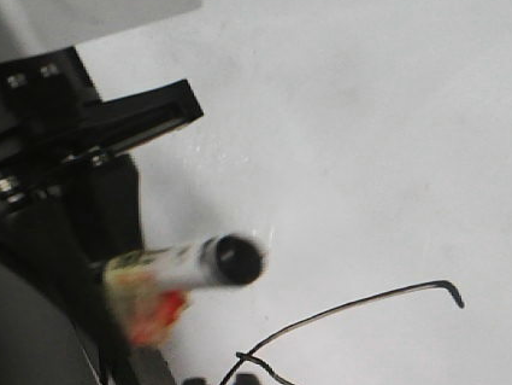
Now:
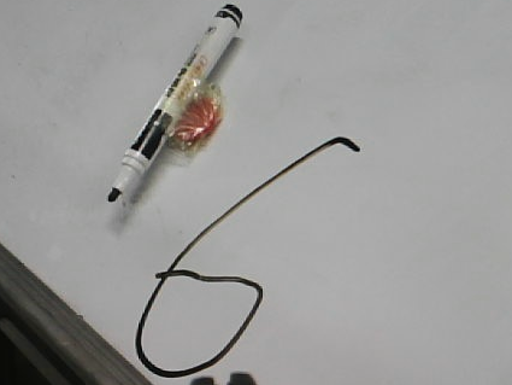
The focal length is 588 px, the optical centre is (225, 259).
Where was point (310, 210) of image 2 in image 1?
[393, 353]
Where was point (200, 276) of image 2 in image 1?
[274, 374]
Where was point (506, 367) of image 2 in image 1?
out of view
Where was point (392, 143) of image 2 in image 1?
[498, 314]
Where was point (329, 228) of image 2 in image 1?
[406, 382]
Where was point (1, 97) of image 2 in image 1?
[128, 76]
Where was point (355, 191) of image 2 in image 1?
[444, 353]
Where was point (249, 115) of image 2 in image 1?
[362, 210]
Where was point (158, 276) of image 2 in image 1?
[238, 356]
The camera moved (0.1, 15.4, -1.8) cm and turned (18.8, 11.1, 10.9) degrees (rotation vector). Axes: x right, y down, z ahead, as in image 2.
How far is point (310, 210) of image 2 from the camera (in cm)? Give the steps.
In image 1: (393, 353)
Lens distortion: small
Without the rotation = (393, 353) rotated by (-18.8, -11.1, -10.9) degrees = (320, 534)
Disparity in y = 534 - 210 = 324 px
Pixels from centre = 534 - 259 = 275 px
Depth = (focal length · move down - pixels from centre · move ahead) / disparity = (588 · 15.4 - 275 · (-1.8)) / 324 = (9055.2 - (-495)) / 324 = 9550.2 / 324 = 29.5 cm
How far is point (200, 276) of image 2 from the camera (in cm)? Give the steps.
In image 1: (274, 374)
Lens distortion: small
Without the rotation = (274, 374) rotated by (-18.8, -11.1, -10.9) degrees = (202, 594)
Disparity in y = 594 - 276 = 318 px
Pixels from centre = 594 - 259 = 335 px
Depth = (focal length · move down - pixels from centre · move ahead) / disparity = (588 · 15.4 - 335 · (-1.8)) / 318 = (9055.2 - (-603)) / 318 = 9658.2 / 318 = 30.4 cm
